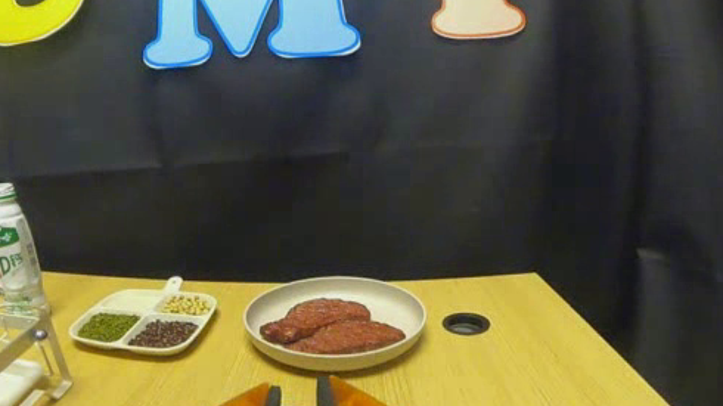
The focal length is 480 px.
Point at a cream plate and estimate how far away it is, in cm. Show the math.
Position in the image: (393, 306)
Opposite edges: (245, 324), (424, 324)
Size in the image = 424 - 245 = 179 px
Physical size ≈ 20.1 cm
Distance = focal length · physical size / size in the image = 480 · 20.1 / 179 = 53.9 cm
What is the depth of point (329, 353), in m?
0.455
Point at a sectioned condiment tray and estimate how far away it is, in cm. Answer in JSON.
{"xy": [132, 303], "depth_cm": 58.9}
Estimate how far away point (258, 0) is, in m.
0.738
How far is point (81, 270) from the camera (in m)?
0.802
